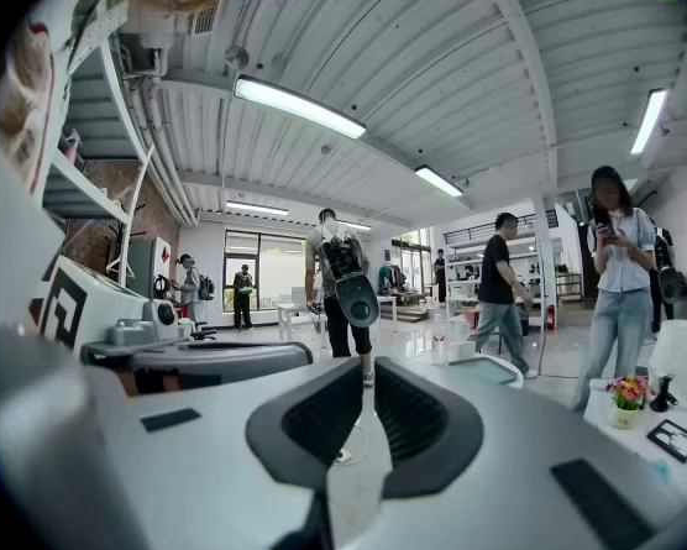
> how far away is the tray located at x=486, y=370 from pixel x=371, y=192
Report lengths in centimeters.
360.3 cm.
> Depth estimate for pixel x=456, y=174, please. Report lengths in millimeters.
2631 mm.
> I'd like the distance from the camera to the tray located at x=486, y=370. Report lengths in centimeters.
58.5 cm.
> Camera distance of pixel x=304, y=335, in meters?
3.997 m.
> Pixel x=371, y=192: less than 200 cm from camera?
No.
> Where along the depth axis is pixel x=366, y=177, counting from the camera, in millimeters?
2977 mm.
